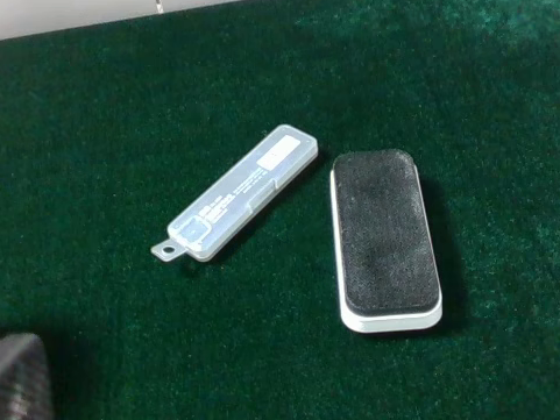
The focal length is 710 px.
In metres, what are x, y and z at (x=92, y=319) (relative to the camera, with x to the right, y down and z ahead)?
(-0.118, 0.069, 0.455)

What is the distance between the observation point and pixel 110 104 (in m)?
0.590

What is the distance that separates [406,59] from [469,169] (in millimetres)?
132

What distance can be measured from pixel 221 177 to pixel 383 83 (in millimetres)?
159

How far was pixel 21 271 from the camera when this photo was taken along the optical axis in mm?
485

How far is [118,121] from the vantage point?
57.6cm

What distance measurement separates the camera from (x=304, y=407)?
40.3 centimetres

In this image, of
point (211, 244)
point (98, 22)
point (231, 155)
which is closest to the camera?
point (211, 244)

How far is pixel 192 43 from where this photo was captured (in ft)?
2.081

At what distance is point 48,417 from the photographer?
4.07 inches

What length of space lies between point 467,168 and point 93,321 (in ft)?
0.909

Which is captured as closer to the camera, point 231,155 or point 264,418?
point 264,418

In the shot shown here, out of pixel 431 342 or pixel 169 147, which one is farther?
pixel 169 147

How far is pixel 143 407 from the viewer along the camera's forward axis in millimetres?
413

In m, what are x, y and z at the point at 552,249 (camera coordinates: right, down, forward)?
(0.175, 0.025, 0.456)

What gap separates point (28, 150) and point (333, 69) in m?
0.254

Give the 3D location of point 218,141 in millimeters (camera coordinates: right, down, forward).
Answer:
(-48, -53, 550)

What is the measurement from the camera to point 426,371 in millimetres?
409

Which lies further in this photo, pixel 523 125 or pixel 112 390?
pixel 523 125

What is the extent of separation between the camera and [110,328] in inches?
17.69

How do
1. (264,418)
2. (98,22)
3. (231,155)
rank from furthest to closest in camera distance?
1. (98,22)
2. (231,155)
3. (264,418)

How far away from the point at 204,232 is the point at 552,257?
22.5 cm
